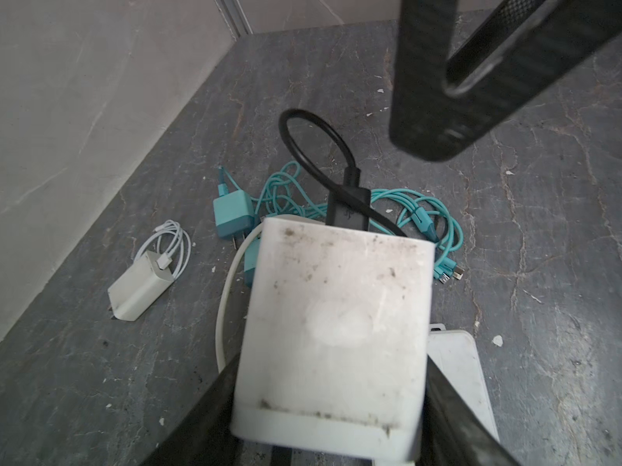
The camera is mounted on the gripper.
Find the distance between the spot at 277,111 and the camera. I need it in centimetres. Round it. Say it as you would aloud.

Forty-two centimetres

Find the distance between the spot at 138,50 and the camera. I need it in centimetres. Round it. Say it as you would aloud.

Forty-seven centimetres

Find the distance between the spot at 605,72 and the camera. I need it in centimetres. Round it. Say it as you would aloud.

Twenty-six centimetres

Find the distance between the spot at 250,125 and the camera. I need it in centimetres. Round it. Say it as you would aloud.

Forty-three centimetres

